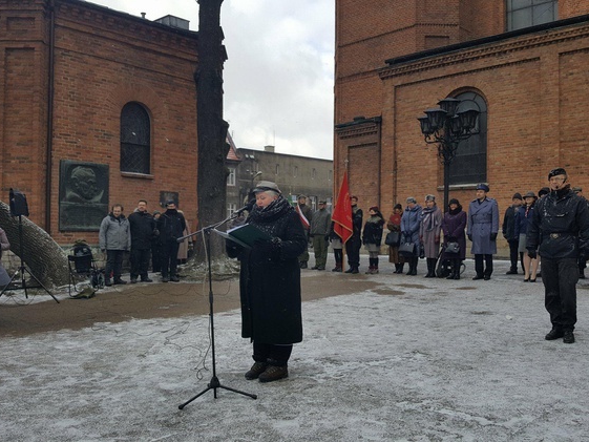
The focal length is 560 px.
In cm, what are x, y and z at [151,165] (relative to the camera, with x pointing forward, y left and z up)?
(1677, 431, 168)

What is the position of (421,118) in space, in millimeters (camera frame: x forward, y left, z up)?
(13341, -3055, 2472)

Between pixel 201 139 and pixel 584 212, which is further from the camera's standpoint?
pixel 201 139

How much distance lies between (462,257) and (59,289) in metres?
8.53

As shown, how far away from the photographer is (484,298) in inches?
364

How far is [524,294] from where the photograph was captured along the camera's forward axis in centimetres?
959

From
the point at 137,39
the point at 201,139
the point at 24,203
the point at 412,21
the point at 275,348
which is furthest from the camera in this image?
the point at 412,21

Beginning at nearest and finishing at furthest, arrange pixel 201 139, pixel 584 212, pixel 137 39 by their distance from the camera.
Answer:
pixel 584 212, pixel 201 139, pixel 137 39

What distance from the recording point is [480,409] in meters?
3.82

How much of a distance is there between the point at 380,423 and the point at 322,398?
0.65 m

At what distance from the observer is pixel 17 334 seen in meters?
6.93

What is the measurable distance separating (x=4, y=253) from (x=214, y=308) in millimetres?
8215

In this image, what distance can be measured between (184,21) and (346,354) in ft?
65.7

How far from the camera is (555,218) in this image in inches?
245

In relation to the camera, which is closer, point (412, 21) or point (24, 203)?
point (24, 203)

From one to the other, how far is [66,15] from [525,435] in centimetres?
1542

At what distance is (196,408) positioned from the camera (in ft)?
13.0

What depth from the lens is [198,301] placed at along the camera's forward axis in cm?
947

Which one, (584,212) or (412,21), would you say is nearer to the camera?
(584,212)

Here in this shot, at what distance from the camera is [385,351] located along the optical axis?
561cm

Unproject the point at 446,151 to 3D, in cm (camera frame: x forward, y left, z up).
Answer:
(1337, -367, 167)

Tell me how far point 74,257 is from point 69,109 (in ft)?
18.1

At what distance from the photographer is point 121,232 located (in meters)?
12.0
